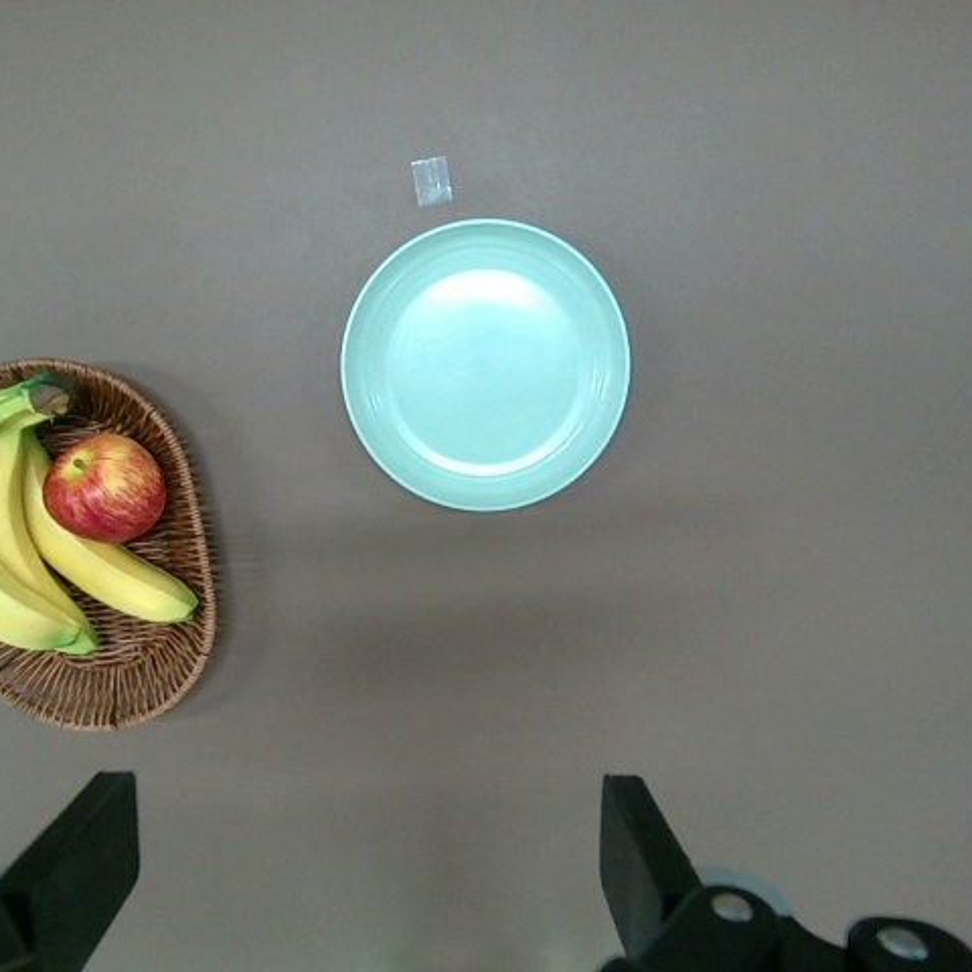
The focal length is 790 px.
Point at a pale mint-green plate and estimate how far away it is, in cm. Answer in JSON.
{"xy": [484, 365], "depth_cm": 55.2}
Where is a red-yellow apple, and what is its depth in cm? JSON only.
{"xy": [102, 491], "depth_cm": 51.3}
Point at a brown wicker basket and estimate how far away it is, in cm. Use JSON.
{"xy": [142, 667], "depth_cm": 60.1}
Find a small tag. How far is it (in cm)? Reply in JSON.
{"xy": [430, 173], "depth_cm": 53.4}
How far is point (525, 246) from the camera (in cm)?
52.7
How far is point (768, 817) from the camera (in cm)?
61.7
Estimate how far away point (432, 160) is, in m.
0.53
